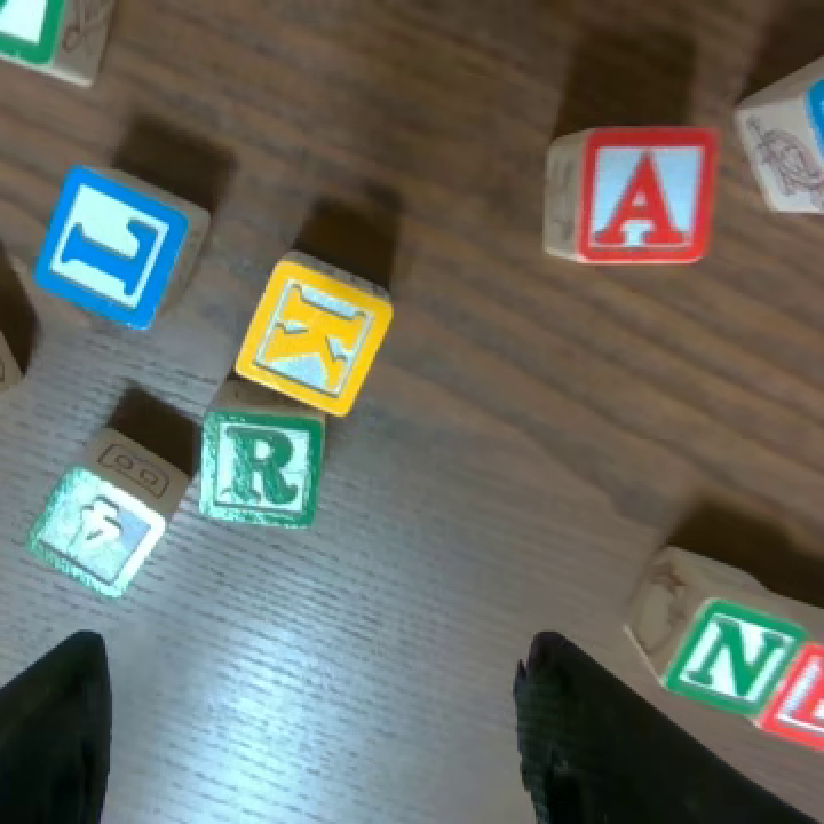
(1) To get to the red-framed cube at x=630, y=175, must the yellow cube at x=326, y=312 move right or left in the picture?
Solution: Right
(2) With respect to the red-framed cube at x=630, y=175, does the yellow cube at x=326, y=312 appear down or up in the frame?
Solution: Down
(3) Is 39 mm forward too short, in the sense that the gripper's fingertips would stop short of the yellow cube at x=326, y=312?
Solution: Yes
